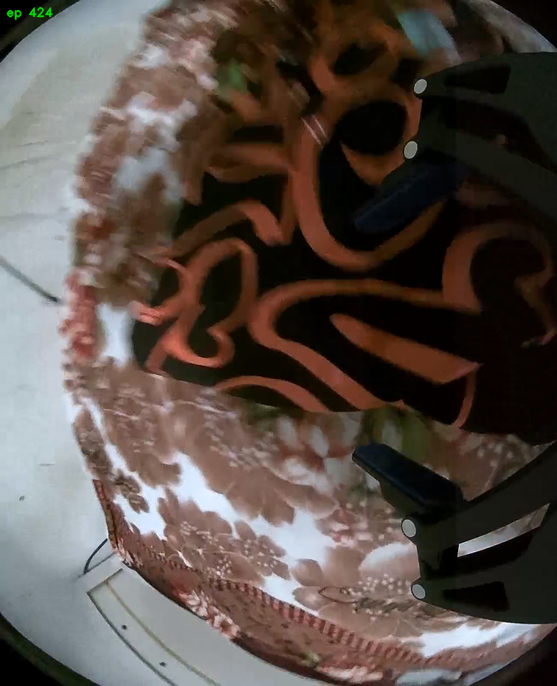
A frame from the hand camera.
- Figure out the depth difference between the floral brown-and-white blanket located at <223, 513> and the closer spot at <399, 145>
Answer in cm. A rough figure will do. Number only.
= 15
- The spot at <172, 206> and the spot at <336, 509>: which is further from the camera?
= spot at <172, 206>
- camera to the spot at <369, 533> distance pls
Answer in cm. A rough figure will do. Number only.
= 16
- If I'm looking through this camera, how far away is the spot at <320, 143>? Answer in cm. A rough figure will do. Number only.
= 12
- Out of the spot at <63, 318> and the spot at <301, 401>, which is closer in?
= spot at <301, 401>
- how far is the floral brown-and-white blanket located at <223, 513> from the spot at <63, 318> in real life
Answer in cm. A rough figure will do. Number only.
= 47
